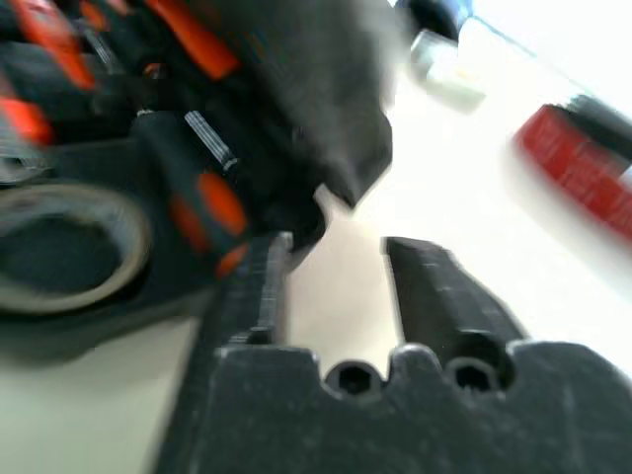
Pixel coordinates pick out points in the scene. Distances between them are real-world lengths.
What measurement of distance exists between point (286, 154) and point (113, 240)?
2.88 inches

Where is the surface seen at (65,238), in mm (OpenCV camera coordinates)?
(-83, 1, 130)

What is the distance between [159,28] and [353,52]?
0.090 metres

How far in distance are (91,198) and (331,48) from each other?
3.90 inches

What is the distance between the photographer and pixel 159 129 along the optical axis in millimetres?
161

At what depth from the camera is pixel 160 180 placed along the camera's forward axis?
158 mm

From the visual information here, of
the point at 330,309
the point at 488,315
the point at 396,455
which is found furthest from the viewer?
the point at 330,309

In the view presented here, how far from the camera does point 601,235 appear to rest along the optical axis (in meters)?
0.350

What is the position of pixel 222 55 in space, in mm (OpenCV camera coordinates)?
(-37, -72, 158)

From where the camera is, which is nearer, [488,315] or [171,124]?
[488,315]

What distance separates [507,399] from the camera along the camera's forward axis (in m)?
0.054

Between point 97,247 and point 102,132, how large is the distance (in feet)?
0.205

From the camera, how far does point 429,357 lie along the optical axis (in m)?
0.062

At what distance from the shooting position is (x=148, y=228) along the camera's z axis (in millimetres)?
145

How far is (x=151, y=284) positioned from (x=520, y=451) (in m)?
0.121

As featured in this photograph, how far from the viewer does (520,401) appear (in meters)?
0.054

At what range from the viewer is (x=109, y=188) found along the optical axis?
0.149 meters

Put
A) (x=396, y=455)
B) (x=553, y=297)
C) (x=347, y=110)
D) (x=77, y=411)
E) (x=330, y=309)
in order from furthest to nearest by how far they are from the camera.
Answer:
1. (x=553, y=297)
2. (x=330, y=309)
3. (x=347, y=110)
4. (x=77, y=411)
5. (x=396, y=455)

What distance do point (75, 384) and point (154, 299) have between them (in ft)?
0.115

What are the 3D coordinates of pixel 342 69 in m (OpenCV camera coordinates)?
(0.010, -0.059, 0.140)

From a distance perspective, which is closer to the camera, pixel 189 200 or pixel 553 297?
pixel 189 200

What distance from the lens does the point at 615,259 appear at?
0.336 metres

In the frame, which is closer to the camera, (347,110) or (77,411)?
(77,411)
